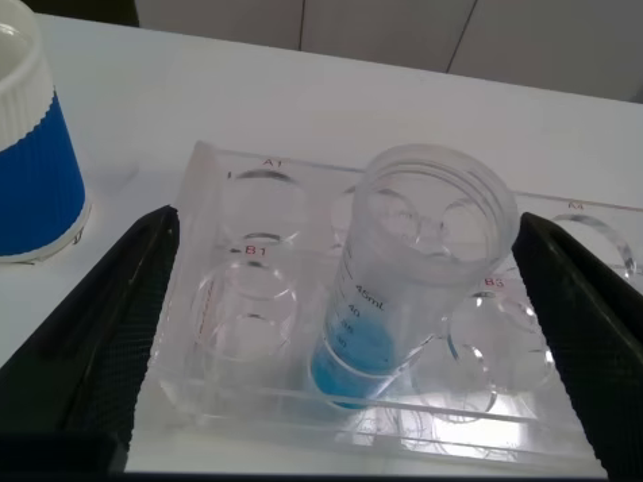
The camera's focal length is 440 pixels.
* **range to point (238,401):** 6.9 inches.
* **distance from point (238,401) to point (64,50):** 10.2 inches.
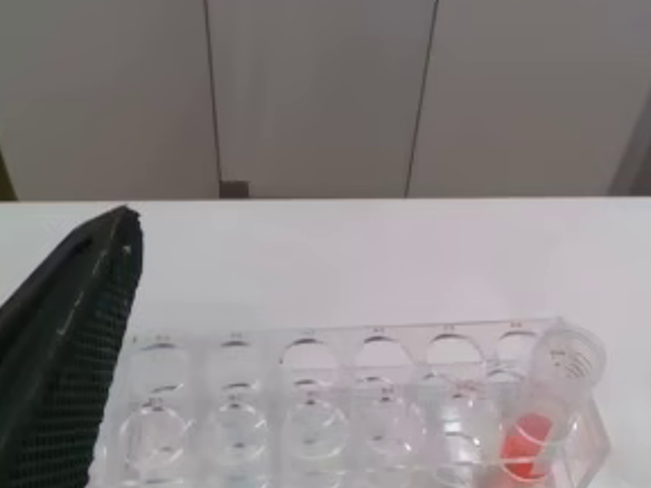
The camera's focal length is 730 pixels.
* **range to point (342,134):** 58.4 inches.
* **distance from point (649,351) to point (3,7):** 38.0 inches.
